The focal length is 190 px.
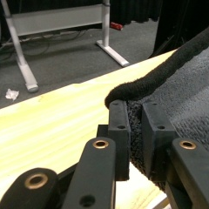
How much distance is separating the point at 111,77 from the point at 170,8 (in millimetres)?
1140

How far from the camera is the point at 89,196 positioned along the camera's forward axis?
49mm

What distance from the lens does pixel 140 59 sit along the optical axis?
1706 mm

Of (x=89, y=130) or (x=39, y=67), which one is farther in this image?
(x=39, y=67)

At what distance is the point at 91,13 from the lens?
153.1 centimetres

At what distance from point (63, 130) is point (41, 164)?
0.203 feet

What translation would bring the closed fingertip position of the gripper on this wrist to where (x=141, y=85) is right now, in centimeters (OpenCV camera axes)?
(0.8, -1.9, 0.6)

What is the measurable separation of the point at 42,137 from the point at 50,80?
1.174 m

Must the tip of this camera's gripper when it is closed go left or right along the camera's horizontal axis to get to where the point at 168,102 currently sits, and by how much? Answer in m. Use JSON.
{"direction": "right", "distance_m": 0.026}

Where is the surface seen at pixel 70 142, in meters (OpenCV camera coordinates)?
(-0.050, 0.057, 0.288)

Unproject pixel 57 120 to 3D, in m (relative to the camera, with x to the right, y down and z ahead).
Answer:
(-0.077, 0.027, 0.319)

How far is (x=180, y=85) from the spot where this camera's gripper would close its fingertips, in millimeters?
43

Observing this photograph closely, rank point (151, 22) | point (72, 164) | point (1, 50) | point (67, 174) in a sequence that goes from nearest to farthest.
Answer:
1. point (67, 174)
2. point (72, 164)
3. point (1, 50)
4. point (151, 22)

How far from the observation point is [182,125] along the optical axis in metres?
0.108

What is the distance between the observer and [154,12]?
237.1 centimetres

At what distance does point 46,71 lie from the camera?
4.864ft

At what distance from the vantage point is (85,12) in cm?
150.7

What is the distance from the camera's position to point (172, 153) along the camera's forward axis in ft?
0.227

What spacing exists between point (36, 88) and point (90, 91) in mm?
1037

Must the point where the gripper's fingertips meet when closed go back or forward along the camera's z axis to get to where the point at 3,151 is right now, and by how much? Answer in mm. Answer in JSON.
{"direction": "forward", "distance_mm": 162}

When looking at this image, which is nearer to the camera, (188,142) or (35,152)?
(188,142)

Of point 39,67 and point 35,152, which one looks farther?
point 39,67

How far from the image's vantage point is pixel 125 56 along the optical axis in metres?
1.737

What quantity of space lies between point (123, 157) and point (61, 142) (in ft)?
0.736

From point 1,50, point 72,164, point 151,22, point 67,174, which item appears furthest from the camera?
point 151,22

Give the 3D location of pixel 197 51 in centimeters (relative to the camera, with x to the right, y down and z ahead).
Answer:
(6.1, -3.5, 12.1)

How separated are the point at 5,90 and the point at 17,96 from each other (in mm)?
120
